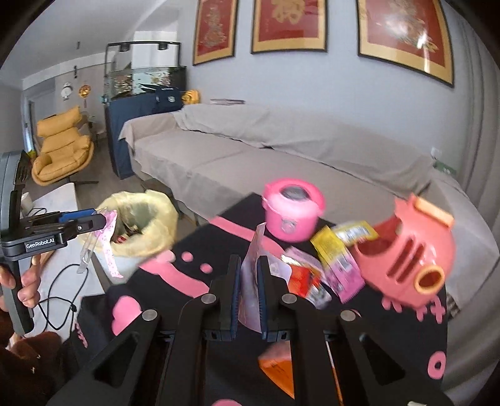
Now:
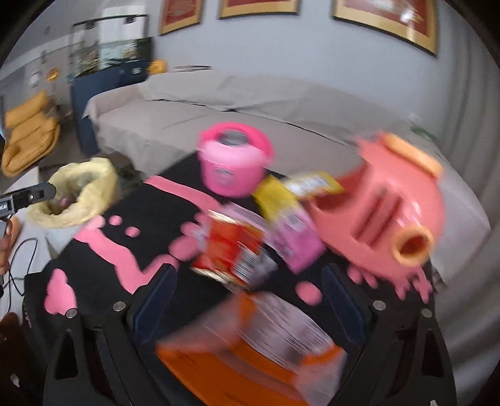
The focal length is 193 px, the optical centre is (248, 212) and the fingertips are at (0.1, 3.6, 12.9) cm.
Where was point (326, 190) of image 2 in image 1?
[366, 237]
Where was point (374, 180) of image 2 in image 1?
[403, 233]
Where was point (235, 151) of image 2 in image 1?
[297, 204]
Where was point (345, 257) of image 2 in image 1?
[380, 290]
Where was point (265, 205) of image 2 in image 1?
[320, 250]
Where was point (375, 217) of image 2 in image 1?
[403, 260]
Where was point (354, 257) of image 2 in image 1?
[387, 290]
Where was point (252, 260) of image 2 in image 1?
[316, 295]
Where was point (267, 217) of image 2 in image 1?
[322, 260]
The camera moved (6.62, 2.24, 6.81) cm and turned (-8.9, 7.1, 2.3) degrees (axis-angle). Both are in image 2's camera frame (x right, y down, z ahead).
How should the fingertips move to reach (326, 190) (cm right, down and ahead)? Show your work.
In image 1: (366, 237)
Lens distortion: too large to triangulate
Depth by eye: about 27.6 cm
Right of the camera: about 11.9 cm
Down from the camera: about -3.3 cm
From the fingertips = (right, down, depth) - fingertips = (11.9, -3.3, 27.6) - (0.1, 3.6, 12.9) = (11.8, -6.9, 14.7) cm
Between the fingers? no
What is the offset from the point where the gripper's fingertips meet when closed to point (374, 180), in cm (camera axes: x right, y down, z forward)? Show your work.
In image 1: (403, 233)
Lens distortion: too large to triangulate
Depth by eye: about 17.4 cm
Right of the camera: about 13.6 cm
Down from the camera: about -3.4 cm
From the fingertips = (right, down, depth) - fingertips = (13.6, -3.4, 17.4) - (0.1, 3.6, 12.9) = (13.5, -7.0, 4.5) cm
Between the fingers? no
